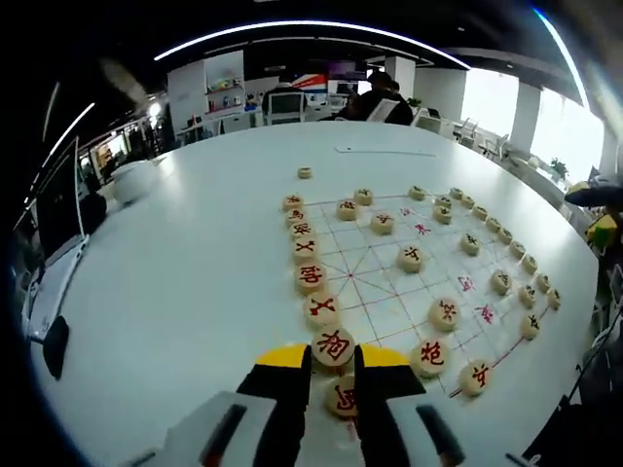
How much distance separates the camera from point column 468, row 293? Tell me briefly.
Point column 468, row 293 is at a depth of 156 millimetres.

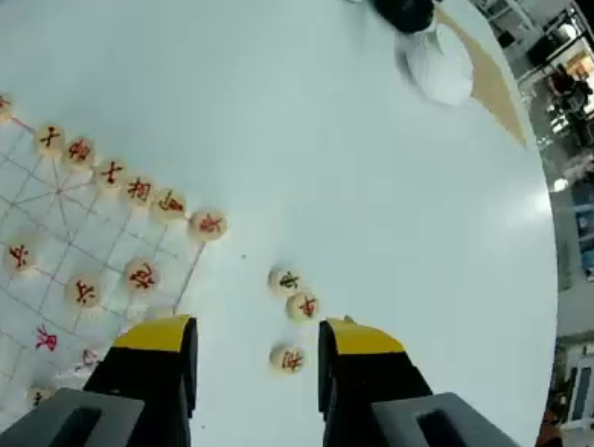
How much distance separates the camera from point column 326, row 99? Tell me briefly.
Point column 326, row 99 is at a depth of 363 millimetres.

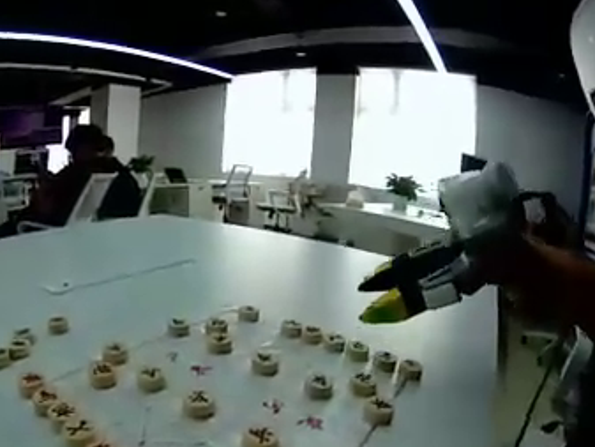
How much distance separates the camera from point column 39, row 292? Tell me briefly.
Point column 39, row 292 is at a depth of 465 millimetres.

